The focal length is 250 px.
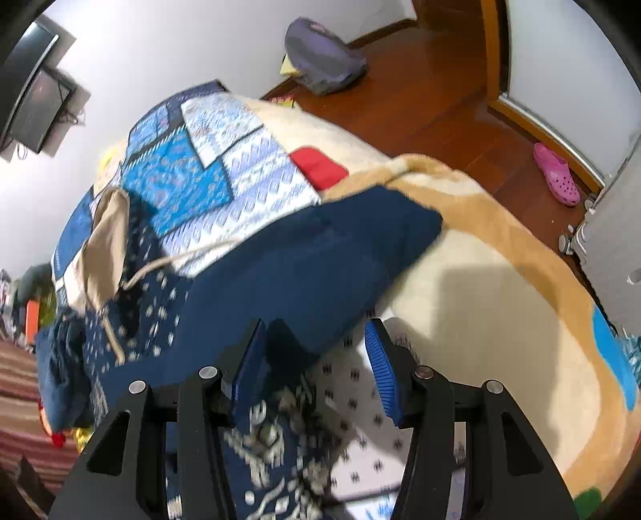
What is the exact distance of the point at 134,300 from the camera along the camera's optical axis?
231 mm

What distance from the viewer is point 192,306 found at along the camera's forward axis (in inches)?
6.64

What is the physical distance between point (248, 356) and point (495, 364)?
124 mm

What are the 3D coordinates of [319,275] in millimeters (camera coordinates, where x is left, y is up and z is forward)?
(-3, -6, 143)

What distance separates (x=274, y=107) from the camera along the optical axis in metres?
0.37

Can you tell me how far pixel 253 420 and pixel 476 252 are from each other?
0.16 metres

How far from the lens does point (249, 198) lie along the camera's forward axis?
27.3cm

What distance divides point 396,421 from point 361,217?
12.2 centimetres

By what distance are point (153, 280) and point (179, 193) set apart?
0.19m

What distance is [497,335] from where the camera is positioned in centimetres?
10.4

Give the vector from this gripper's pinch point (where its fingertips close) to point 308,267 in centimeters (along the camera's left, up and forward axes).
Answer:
(0.4, 3.5, 1.9)

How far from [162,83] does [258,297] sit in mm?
1315

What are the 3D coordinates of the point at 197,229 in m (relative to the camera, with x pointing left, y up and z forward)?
(0.136, 0.042, 0.265)

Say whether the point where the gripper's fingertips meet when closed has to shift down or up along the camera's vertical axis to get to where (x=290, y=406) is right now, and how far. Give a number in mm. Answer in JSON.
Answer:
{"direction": "down", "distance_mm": 41}

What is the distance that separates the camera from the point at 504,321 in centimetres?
10.5

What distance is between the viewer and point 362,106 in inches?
35.53

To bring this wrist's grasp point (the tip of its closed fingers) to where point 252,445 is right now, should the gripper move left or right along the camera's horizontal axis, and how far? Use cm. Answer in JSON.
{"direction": "left", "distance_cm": 3.5}

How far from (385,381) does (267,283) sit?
0.312 feet

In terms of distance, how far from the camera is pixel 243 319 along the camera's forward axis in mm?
147

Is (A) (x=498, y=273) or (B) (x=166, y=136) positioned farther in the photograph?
(B) (x=166, y=136)

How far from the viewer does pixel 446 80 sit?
77.2cm

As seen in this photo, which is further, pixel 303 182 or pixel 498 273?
pixel 303 182

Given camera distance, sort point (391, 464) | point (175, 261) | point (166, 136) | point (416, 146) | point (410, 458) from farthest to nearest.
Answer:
point (416, 146)
point (166, 136)
point (175, 261)
point (391, 464)
point (410, 458)

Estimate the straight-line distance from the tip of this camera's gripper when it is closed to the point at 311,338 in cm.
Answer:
0.5

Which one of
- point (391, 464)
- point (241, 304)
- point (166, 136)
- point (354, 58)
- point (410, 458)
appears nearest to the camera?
point (410, 458)

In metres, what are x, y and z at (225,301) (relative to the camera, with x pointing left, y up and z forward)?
(0.060, -0.025, 0.159)

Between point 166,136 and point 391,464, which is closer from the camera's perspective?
point 391,464
